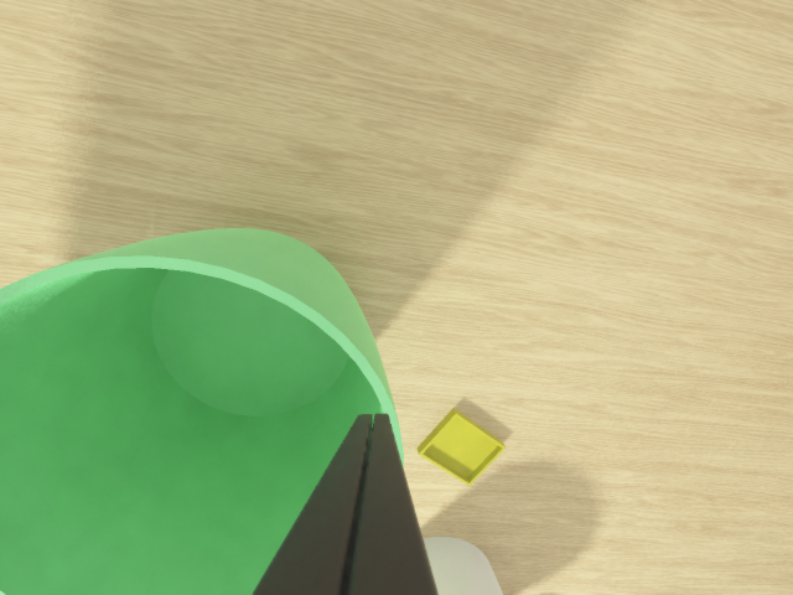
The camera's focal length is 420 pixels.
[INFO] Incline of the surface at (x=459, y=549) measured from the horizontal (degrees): 86°
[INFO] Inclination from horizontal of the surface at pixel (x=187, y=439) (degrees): 82°
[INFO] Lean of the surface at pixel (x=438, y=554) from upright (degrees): 4°
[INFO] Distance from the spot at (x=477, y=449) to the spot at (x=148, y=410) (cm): 32 cm
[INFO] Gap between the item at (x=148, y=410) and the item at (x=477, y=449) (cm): 11 cm
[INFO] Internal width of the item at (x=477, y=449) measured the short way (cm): 5 cm
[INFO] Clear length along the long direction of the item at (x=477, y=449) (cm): 7 cm
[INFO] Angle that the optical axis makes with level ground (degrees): 71°
